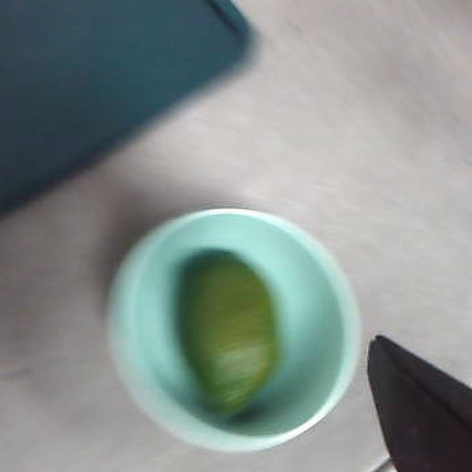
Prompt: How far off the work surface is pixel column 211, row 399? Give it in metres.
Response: It's 0.031 m up.

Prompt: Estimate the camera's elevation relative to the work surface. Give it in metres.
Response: The camera is at 0.357 m.

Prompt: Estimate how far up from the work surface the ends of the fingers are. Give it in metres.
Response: The tips are 0.232 m up.

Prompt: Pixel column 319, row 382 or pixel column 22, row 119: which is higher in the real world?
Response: Pixel column 319, row 382 is higher.

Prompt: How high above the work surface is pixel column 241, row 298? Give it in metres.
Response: Its height is 0.045 m.

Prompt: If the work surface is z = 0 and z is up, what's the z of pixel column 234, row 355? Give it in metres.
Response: Its height is 0.043 m.

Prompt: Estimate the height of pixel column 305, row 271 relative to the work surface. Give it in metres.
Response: Its height is 0.041 m.

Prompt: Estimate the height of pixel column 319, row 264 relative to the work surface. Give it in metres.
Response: Its height is 0.052 m.

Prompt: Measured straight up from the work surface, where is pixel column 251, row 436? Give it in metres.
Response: Its height is 0.051 m.

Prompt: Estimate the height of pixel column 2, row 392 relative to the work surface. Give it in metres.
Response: Its height is 0.000 m.

